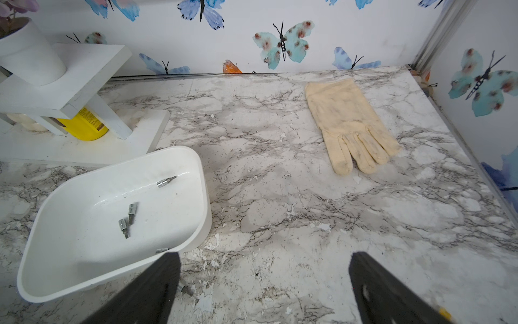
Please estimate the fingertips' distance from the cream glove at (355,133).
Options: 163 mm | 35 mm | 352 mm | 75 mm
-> 352 mm
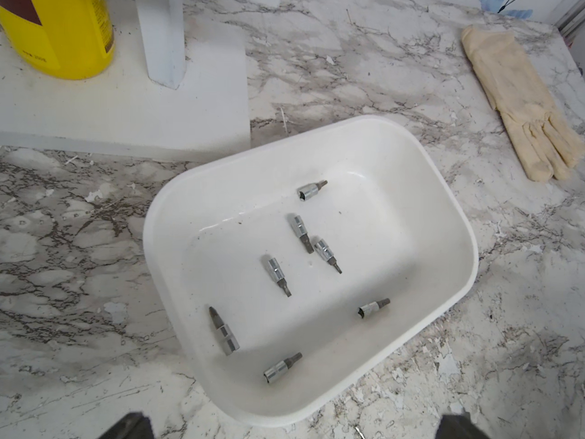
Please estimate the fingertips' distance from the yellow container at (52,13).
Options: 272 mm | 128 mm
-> 272 mm
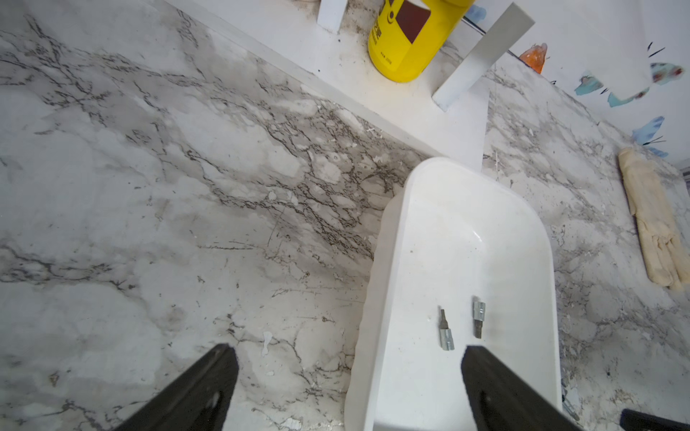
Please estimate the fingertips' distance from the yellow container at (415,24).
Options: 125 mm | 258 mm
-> 258 mm
